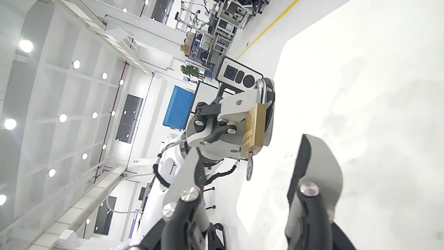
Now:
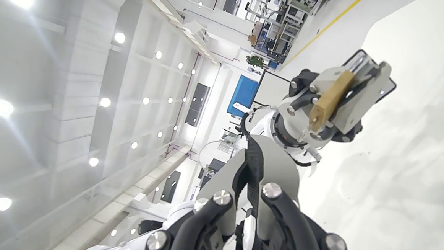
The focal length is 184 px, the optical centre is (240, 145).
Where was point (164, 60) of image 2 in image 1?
[84, 70]
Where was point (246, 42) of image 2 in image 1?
[179, 51]
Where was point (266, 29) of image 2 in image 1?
[199, 40]
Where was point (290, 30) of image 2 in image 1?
[223, 42]
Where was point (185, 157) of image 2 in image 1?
[119, 178]
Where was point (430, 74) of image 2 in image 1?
[332, 85]
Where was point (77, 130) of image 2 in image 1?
out of view
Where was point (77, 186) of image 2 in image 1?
out of view
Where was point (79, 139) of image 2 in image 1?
out of view
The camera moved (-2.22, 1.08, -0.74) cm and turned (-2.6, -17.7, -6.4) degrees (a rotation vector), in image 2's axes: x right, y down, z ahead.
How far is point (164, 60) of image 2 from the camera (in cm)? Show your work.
Match in image 1: (84, 70)
Lens distortion: too large to triangulate
Depth ≈ 475.1 cm
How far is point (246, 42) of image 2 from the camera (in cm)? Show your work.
Match in image 1: (179, 51)
Lens distortion: small
Without the rotation = (179, 51) rotated by (2.6, 17.7, 6.4) degrees = (248, 42)
Shift in x = 248 - 246 = 2 px, too small to triangulate
Depth ≈ 497.8 cm
